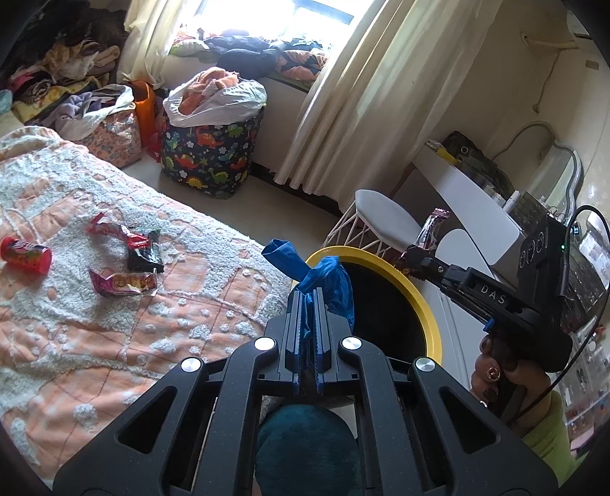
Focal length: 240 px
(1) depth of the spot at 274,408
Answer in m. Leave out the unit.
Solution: 0.228
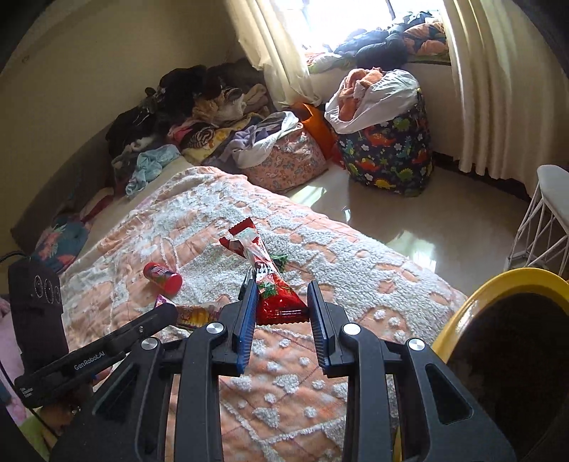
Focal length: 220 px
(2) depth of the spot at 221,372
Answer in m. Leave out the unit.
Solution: 0.066
